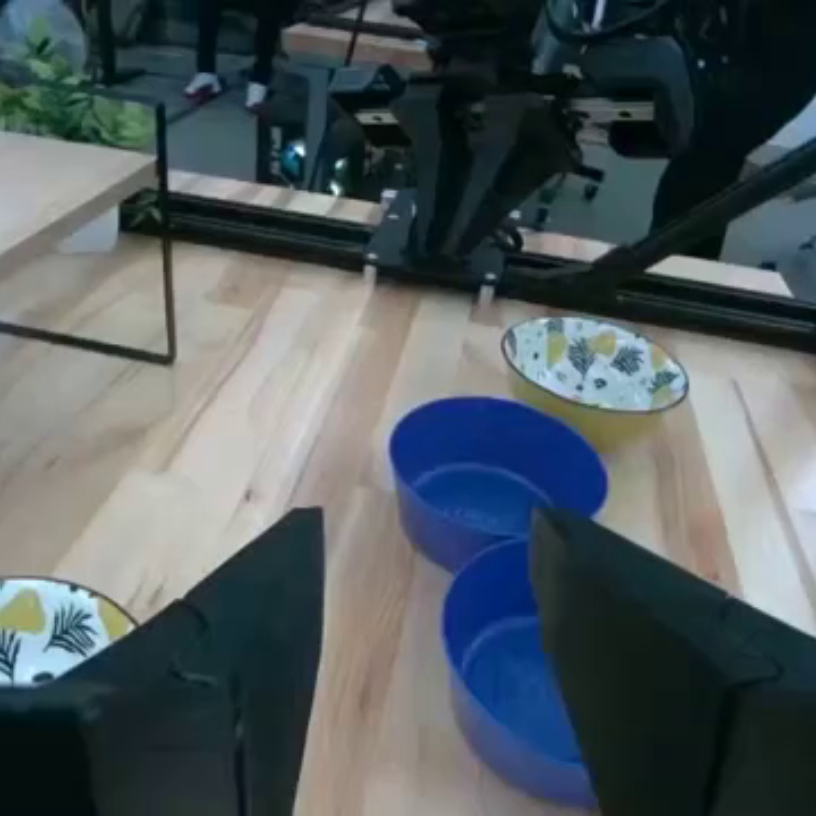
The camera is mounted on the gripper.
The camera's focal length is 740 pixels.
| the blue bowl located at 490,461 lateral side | Right. |
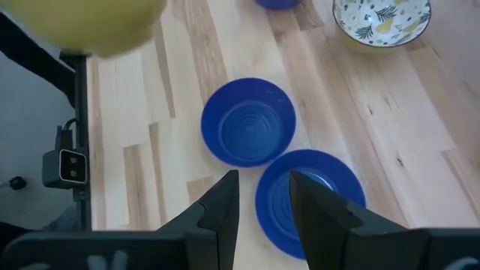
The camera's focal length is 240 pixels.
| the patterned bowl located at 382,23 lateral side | Right. |
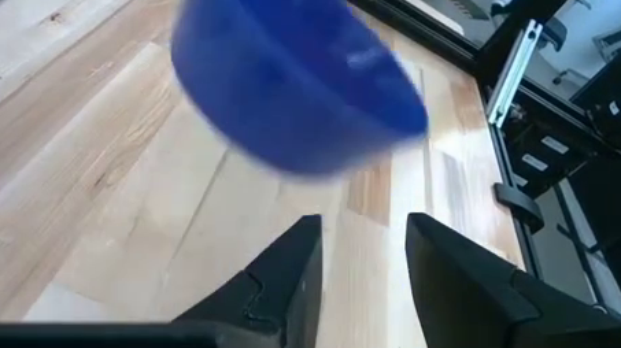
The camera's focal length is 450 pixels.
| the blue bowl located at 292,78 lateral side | Left. |
